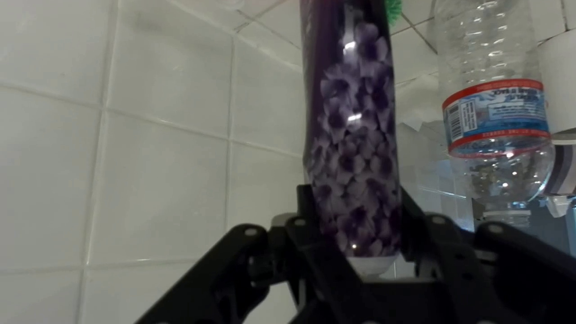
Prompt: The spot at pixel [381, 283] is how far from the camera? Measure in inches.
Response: Its depth is about 3.7 inches.

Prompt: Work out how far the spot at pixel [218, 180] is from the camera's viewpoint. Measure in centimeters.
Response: Looks like 30.1 centimeters.

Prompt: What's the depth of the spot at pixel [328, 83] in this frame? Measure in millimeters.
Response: I'd estimate 141 millimeters.

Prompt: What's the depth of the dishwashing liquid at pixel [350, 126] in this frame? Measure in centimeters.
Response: The depth is 13.8 centimeters.

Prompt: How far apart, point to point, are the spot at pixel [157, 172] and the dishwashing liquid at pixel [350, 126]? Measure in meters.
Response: Roughly 0.179 meters.

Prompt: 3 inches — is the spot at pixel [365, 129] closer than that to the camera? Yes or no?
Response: no

